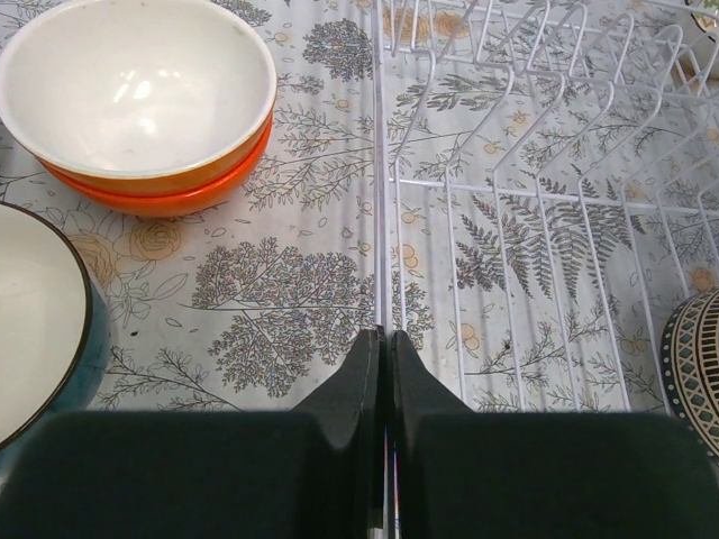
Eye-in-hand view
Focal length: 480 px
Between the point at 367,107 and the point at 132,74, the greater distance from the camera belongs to the point at 367,107.
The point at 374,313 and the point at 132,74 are 0.180 m apart.
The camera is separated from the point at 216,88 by 0.265 m.
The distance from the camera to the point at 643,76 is 0.397 m.
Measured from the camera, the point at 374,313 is 0.272 m away.
